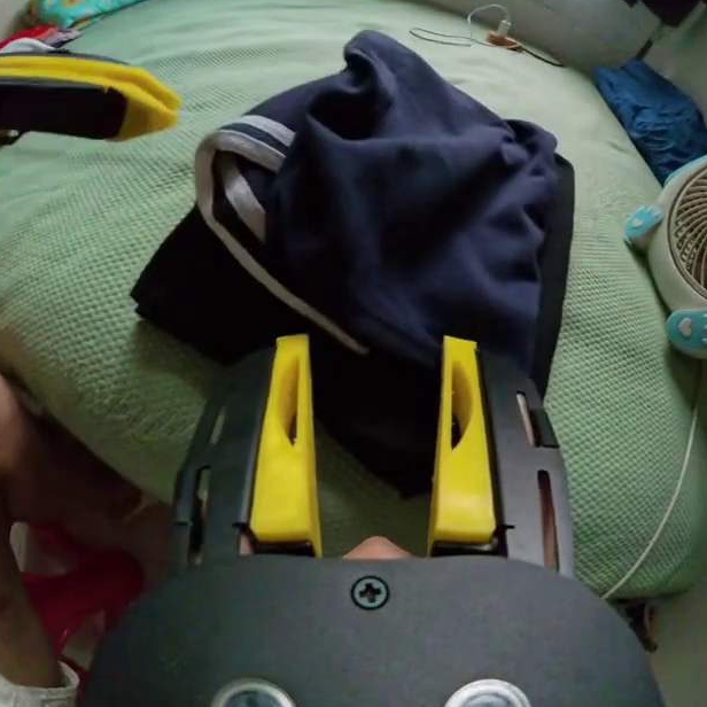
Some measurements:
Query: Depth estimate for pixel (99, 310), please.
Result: about 0.199 metres
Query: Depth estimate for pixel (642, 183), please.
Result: about 0.418 metres
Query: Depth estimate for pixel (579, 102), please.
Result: about 0.532 metres
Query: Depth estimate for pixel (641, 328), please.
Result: about 0.265 metres
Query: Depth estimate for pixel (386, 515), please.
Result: about 0.188 metres
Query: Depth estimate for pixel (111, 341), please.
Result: about 0.195 metres
